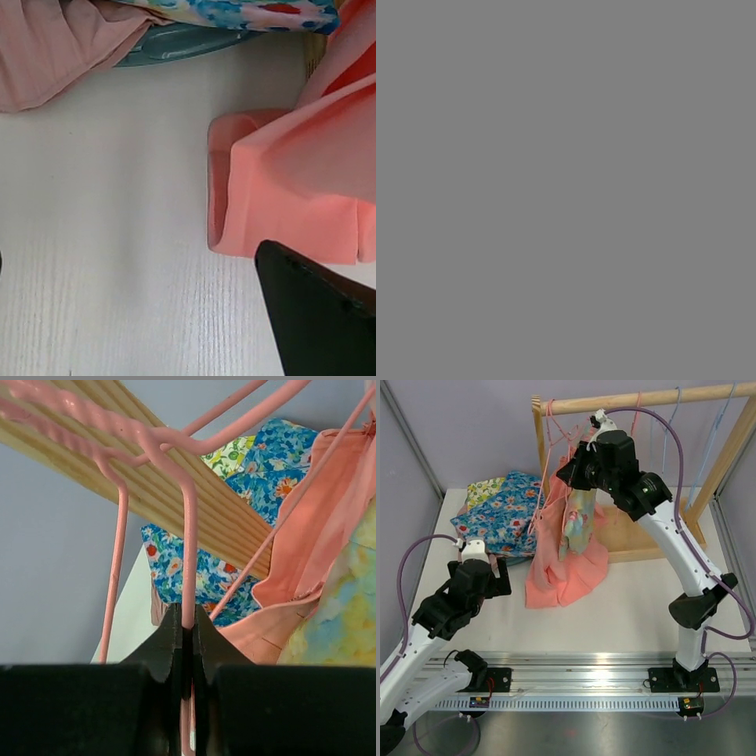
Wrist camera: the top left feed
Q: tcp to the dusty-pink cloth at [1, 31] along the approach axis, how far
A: 18 cm
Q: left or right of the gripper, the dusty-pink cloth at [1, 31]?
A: left
